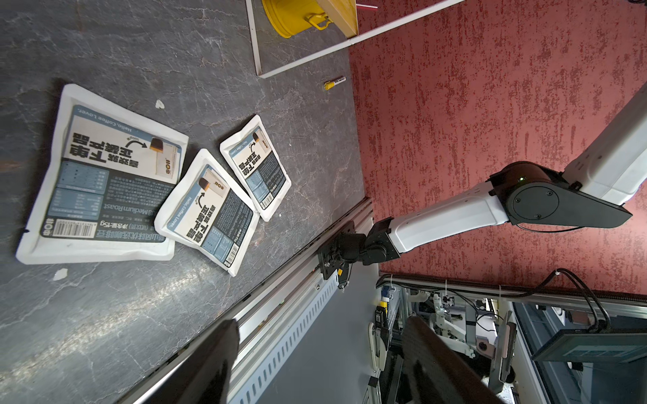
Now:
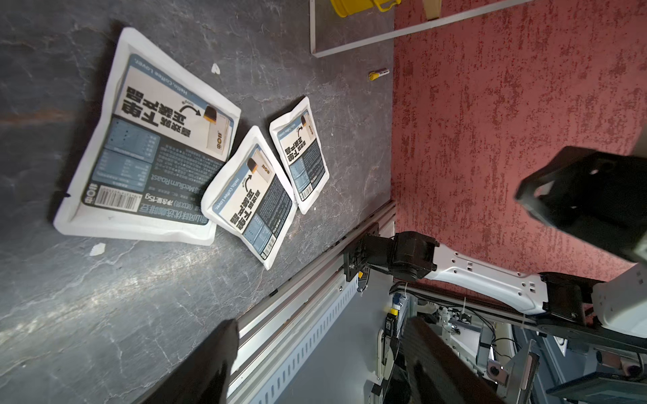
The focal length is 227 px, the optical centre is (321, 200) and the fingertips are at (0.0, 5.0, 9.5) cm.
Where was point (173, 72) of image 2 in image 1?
[116, 114]
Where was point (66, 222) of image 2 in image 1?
[27, 253]
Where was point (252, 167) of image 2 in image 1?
[204, 185]
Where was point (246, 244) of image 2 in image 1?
[207, 255]
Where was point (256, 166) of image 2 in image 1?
[208, 184]
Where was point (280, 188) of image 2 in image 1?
[237, 200]
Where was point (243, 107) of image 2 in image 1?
[191, 133]
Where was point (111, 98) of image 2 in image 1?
[59, 144]
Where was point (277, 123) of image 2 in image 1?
[228, 143]
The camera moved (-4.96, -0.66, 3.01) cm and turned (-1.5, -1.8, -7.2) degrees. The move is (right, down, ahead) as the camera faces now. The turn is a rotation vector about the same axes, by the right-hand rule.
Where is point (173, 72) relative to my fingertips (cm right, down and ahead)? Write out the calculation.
Match in image 1: (116, 114)
Lens distortion: small
Without the rotation = (116, 114) rotated by (1.5, 1.8, 7.2) degrees = (139, 85)
Shift in x = 139 - 173 = -34 px
Pixels from centre = 139 - 321 = -182 px
Depth = (focal length * move right - pixels from centre * move ahead) / shift = (227 * (-4.96) - (-182) * 3.01) / (-34) = (-1125.92 - (-547.82)) / (-34) = -578.1 / (-34) = 17.0 cm
Right of the camera ~ -11.0 cm
Down from the camera ~ -8.9 cm
Offset = (right, down, depth) - fingertips = (-11.0, -8.9, 17.0) - (0.0, 5.0, 9.5) = (-11.0, -13.9, 7.5) cm
Is that point where the fingertips would close? no
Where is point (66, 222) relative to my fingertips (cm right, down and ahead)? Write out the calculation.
Match in image 1: (27, 253)
Lens distortion: small
Without the rotation = (27, 253) rotated by (1.5, 1.8, 7.2) degrees = (43, 210)
Shift in x = 43 - 66 = -23 px
Pixels from centre = 43 - 321 = -278 px
Depth = (focal length * move right - pixels from centre * move ahead) / shift = (227 * (-4.96) - (-278) * 3.01) / (-23) = (-1125.92 - (-836.78)) / (-23) = -289.14 / (-23) = 12.6 cm
Right of the camera = (x - centre x) * depth / focal length = (66 - 321) * 12.6 / 227 = -14.2 cm
Down from the camera = (y - centre y) * depth / focal length = (222 - 200) * 12.6 / 227 = 1.2 cm
Offset = (right, down, depth) - fingertips = (-14.2, 1.2, 12.6) - (0.0, 5.0, 9.5) = (-14.2, -3.8, 3.1) cm
Is that point where the fingertips would close? no
